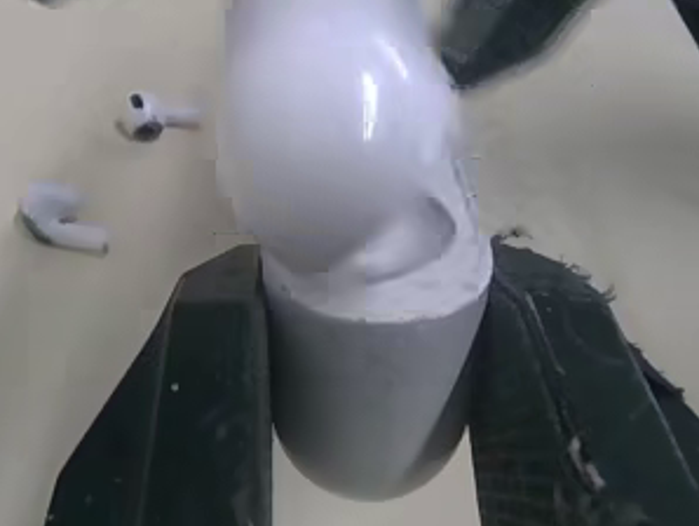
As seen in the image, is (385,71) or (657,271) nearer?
(385,71)

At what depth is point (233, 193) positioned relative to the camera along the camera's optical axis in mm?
75

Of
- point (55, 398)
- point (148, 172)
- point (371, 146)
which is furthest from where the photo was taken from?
point (148, 172)

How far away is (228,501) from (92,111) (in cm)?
25.3

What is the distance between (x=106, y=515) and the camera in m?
0.063

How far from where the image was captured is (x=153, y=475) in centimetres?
6.5

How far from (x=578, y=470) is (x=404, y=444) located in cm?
2.0

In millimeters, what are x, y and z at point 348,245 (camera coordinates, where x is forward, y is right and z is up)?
(73, 0, 1)

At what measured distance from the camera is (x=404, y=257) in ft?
0.244

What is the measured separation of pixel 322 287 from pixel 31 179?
8.25 inches

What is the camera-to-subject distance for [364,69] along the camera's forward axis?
0.229 feet

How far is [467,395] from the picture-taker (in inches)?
3.25

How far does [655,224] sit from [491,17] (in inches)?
9.47

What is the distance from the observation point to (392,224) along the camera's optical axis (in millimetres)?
73

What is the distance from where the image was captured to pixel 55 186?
255 mm

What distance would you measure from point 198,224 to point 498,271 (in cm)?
19.0

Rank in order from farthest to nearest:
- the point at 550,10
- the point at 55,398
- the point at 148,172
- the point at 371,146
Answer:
1. the point at 148,172
2. the point at 55,398
3. the point at 550,10
4. the point at 371,146

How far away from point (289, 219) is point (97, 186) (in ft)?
0.677

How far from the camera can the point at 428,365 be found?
7.7 centimetres

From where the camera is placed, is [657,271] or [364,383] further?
[657,271]

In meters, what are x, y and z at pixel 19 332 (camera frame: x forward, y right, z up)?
(0.219, -0.079, -0.016)

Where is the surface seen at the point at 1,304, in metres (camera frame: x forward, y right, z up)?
(0.225, -0.085, -0.010)

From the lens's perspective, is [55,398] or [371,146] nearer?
[371,146]
